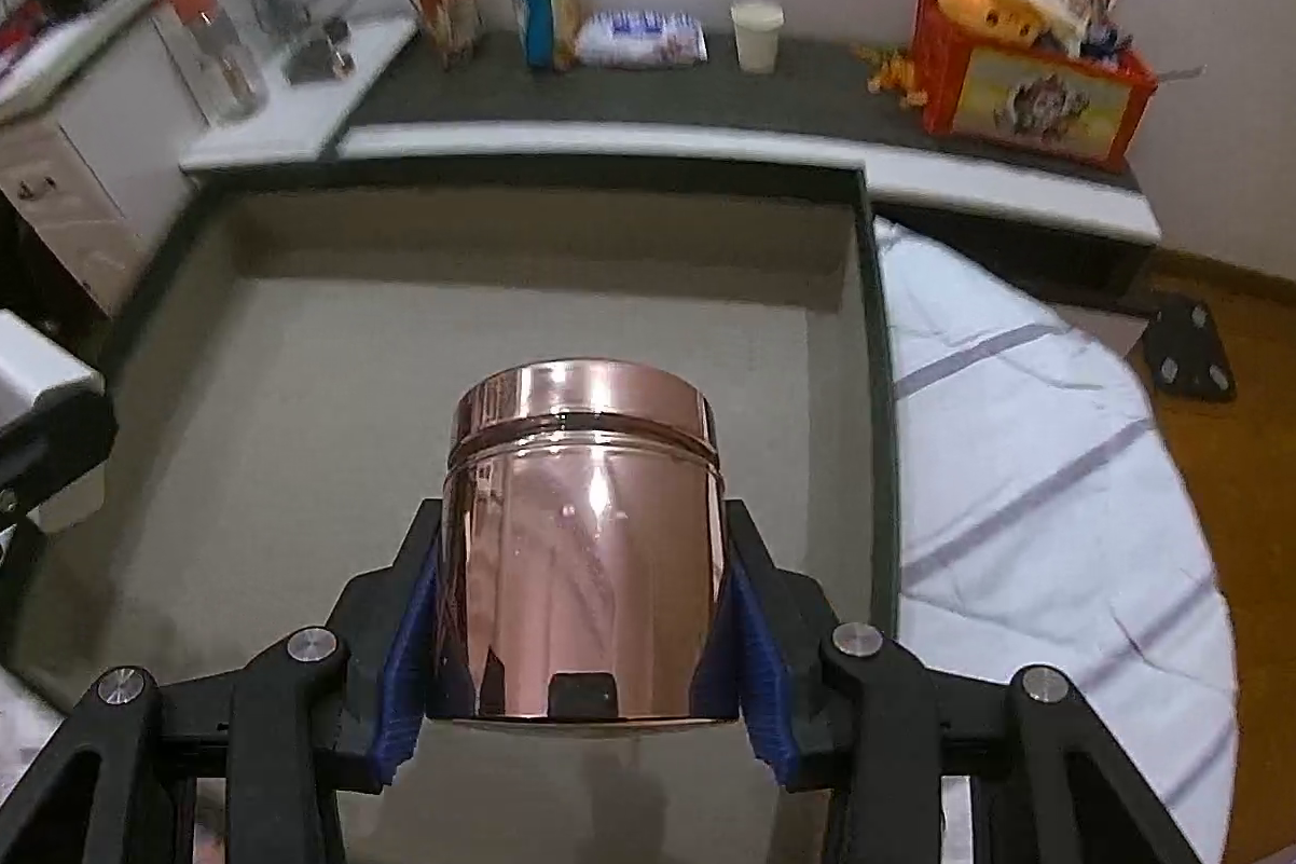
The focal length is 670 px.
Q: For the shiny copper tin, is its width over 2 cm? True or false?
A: true
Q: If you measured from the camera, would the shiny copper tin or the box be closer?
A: shiny copper tin
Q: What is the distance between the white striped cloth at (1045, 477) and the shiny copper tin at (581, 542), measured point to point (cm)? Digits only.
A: 19.2
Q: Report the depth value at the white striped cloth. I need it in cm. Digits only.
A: 18.8
